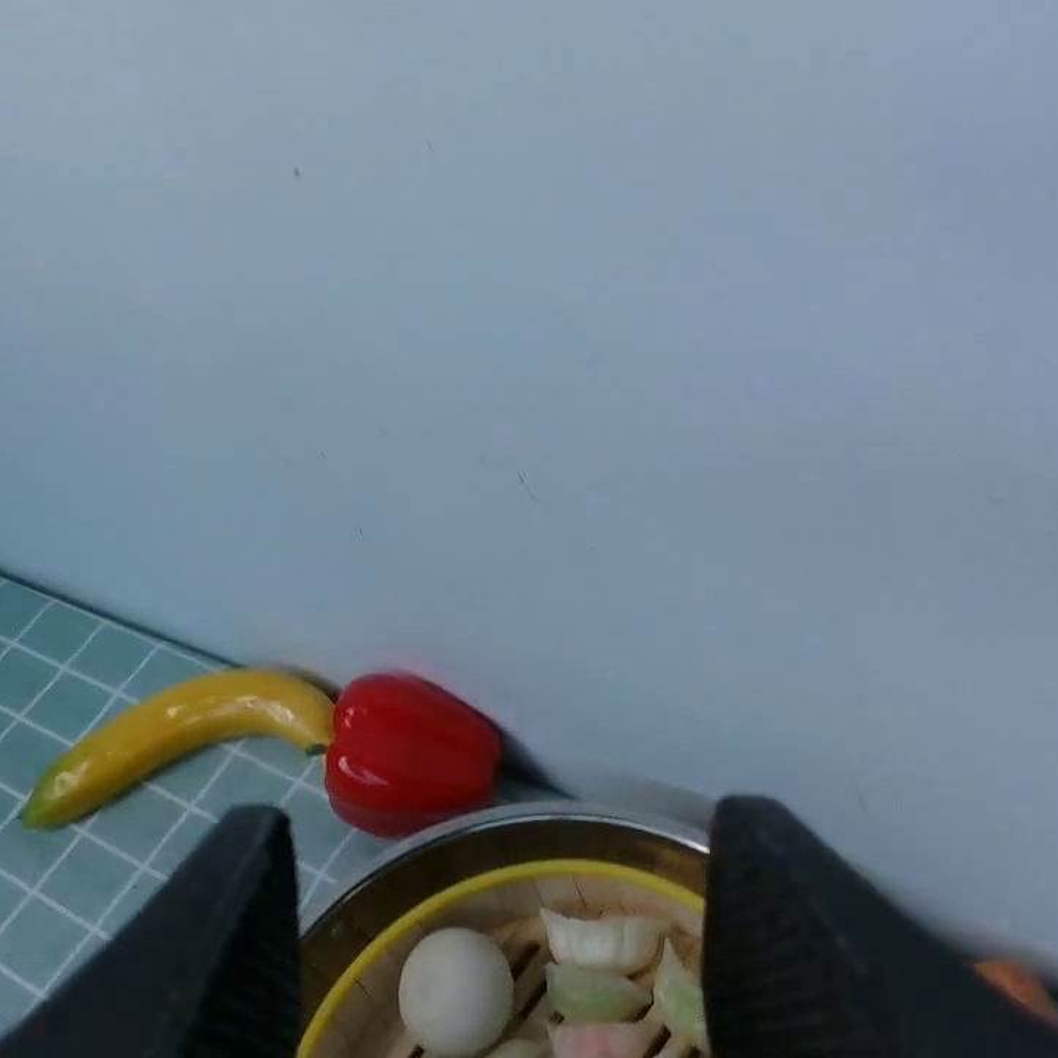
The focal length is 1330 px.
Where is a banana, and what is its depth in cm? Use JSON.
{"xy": [235, 703], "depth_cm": 70.7}
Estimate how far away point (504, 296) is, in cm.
40.2
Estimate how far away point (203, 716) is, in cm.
71.0
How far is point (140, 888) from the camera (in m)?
0.690
